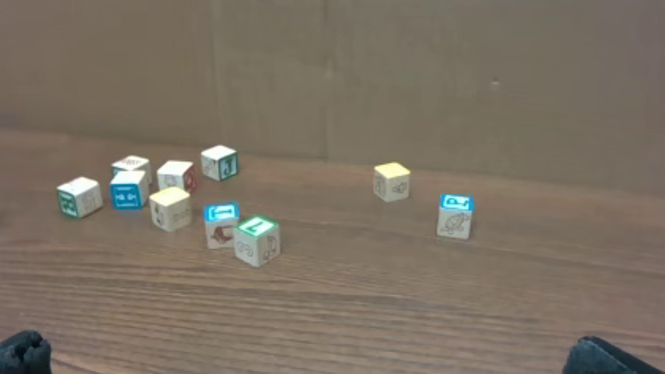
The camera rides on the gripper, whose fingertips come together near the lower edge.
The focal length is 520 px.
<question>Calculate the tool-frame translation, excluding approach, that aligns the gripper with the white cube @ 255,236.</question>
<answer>5.7 cm to the left and 15.9 cm down.</answer>
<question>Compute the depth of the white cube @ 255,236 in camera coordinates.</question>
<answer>43.5 cm.</answer>
